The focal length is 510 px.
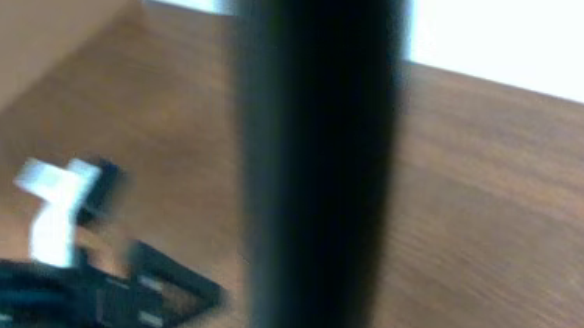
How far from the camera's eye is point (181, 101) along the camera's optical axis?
0.748 metres

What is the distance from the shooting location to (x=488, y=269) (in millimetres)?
445

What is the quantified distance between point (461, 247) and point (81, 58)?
78.0 cm

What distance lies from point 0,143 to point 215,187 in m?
0.454

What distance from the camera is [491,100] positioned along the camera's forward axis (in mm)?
579

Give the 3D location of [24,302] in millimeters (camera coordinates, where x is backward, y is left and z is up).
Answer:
(-270, 151, -78)

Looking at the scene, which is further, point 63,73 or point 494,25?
point 63,73

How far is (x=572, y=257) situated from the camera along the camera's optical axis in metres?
0.434

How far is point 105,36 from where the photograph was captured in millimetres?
975

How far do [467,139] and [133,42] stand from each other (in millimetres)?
633

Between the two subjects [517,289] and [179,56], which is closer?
[517,289]

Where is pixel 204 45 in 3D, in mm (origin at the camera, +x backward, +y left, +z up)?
(-838, 145, 194)

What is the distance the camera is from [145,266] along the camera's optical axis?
0.285 m

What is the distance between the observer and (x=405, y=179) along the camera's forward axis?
53.8 cm

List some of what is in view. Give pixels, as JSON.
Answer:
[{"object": "dark cord", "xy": [318, 150]}]

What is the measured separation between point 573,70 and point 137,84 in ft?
1.996

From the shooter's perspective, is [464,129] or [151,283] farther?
[464,129]

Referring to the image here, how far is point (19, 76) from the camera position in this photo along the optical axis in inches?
35.60
